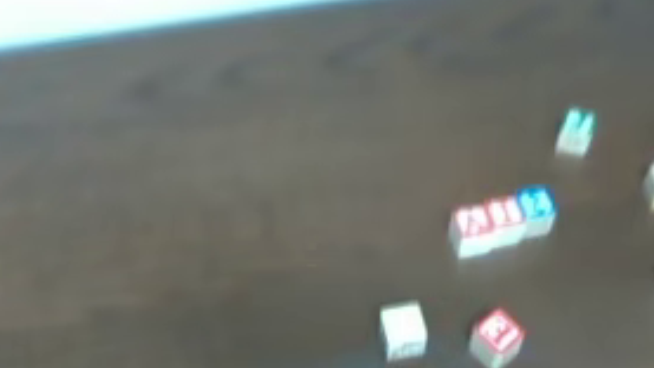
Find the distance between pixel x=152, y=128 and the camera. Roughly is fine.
77 cm.
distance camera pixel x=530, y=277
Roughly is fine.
64 cm.
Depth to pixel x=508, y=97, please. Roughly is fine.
79 cm.
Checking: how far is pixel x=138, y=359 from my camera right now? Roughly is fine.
61 cm.
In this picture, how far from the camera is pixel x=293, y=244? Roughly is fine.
67 cm.
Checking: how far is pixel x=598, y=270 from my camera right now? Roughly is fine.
65 cm.
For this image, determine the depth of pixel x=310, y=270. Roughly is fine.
66 cm.
